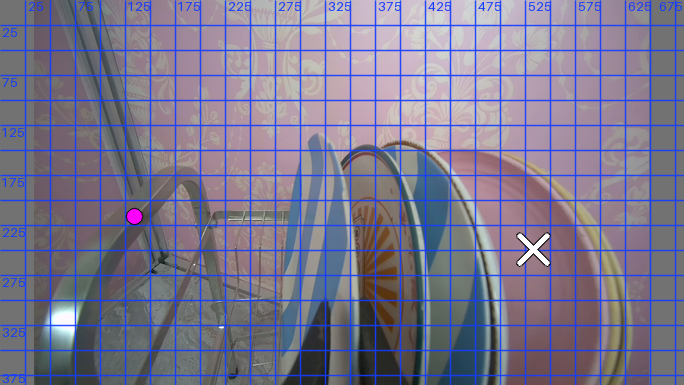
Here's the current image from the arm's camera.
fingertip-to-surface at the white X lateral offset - 5.1 inches right
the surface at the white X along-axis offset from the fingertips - 1.9 inches
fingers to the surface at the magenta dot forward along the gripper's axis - 1.7 inches
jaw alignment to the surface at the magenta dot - 4.7 inches left and 0.7 inches up
